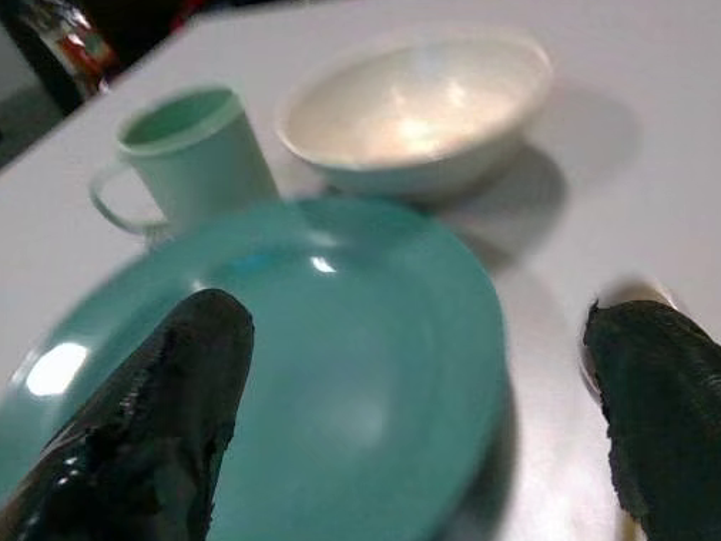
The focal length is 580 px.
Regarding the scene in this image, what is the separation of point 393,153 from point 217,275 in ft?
0.469

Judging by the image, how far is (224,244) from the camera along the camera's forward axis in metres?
0.332

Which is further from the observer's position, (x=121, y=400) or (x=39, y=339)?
(x=39, y=339)

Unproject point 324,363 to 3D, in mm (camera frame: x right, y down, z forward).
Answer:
(-17, 44, 272)

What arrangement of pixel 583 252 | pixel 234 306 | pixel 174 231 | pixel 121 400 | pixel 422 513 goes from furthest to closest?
1. pixel 174 231
2. pixel 583 252
3. pixel 422 513
4. pixel 234 306
5. pixel 121 400

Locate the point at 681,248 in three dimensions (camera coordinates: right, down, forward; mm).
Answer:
(155, -11, 272)

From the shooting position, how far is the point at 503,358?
21.9 cm

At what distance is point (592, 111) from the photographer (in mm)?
376

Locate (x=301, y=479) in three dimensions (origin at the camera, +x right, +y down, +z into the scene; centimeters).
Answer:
(-2.4, 8.4, 23.4)

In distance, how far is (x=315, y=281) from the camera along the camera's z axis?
0.308 meters

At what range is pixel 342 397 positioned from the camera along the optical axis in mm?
255

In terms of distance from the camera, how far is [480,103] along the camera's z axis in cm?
36.7

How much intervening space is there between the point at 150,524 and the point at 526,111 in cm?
28.2

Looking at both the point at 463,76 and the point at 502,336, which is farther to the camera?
the point at 463,76

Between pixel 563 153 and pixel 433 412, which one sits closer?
pixel 433 412

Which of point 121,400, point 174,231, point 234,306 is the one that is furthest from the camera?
point 174,231

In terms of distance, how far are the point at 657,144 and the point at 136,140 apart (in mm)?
315

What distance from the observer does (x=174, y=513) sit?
66mm

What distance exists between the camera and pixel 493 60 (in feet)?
1.201

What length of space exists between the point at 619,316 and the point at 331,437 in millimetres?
174

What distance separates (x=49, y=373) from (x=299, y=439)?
143 mm

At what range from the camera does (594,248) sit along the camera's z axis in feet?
0.941

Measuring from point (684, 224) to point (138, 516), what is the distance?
29.2cm
